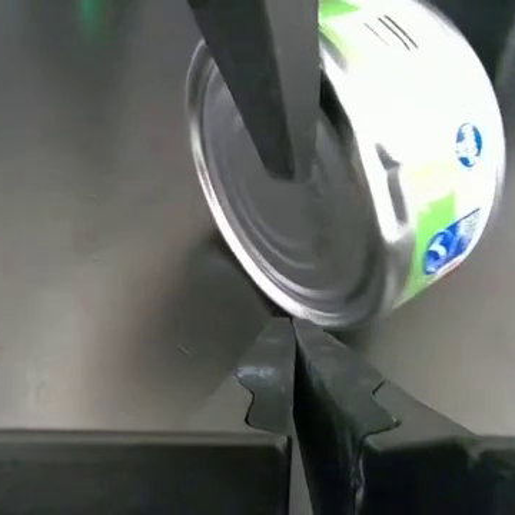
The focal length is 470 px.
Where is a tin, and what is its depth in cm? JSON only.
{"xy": [351, 236], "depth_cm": 10.2}
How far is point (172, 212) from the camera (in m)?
0.168
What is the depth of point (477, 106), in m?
0.098
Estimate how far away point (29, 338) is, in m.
0.133
